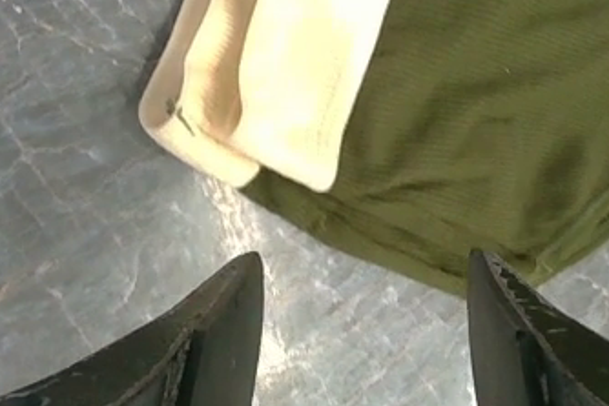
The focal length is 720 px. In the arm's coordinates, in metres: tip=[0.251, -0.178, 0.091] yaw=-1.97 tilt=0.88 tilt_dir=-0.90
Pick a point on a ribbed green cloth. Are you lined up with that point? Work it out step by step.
Ribbed green cloth: at (566, 64)
Spot straight below the gripper: (233, 210)
Offset right in the image ~ 0.115 m
Offset up in the image ~ 0.044 m
Image right, in the arm's axes = (cos(yaw), sin(yaw)) = (cos(-1.97), sin(-1.97)) = (-0.389, -0.921)
Image up, in the arm's axes = (-sin(yaw), cos(yaw)) = (0.921, -0.389)
Move = offset right * image right + offset up * image up = 0.115 * (-0.389, -0.921) + 0.044 * (0.921, -0.389) = (-0.004, -0.123) m
New position = tip + move = (0.251, -0.178) + (-0.004, -0.123) = (0.247, -0.301) m
Distance to move = sqrt((-0.004)**2 + (-0.123)**2) = 0.123 m
Lined up (within 0.02 m)? 0.123 >= 0.02, so no
